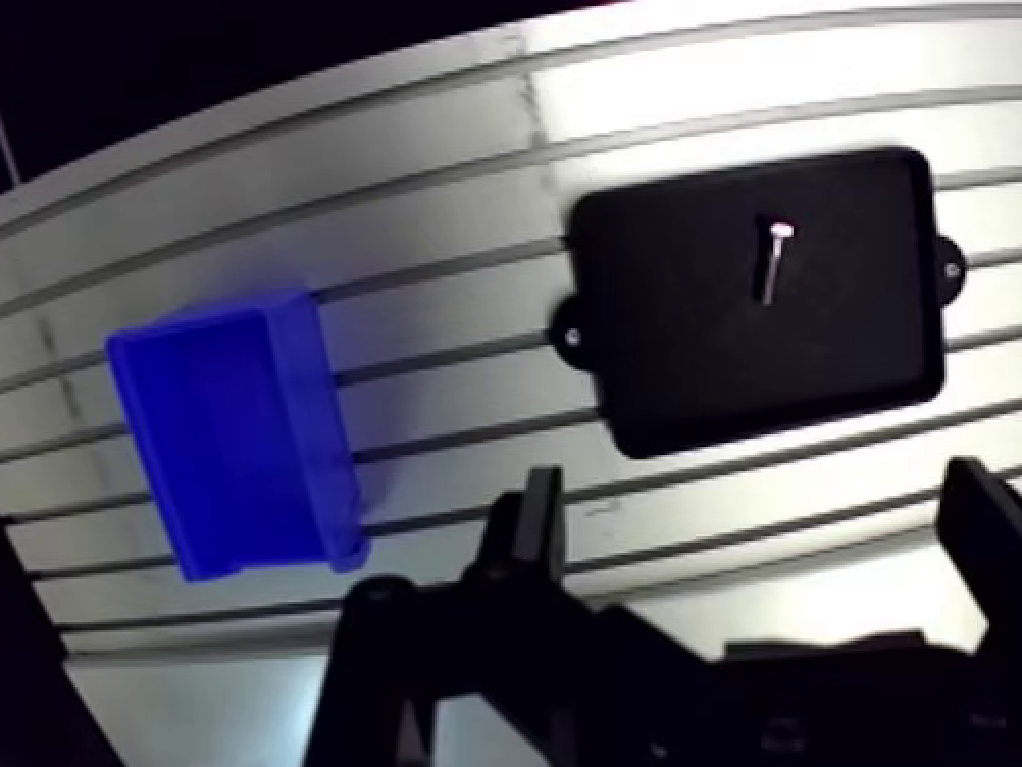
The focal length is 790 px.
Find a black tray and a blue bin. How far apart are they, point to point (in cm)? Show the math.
Black tray: at (721, 368), depth ≈ 43.9 cm
Blue bin: at (221, 372), depth ≈ 42.9 cm
Offset in the image plane ≈ 29.6 cm
Depth offset = 43.9 - 42.9 = 1.0 cm
Total distance = √(offset in the image plane² + depth offset²) = √(29.6² + 1.0²) = 29.6 cm
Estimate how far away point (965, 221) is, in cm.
42.4
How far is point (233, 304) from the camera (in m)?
0.37
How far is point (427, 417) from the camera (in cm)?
44.8
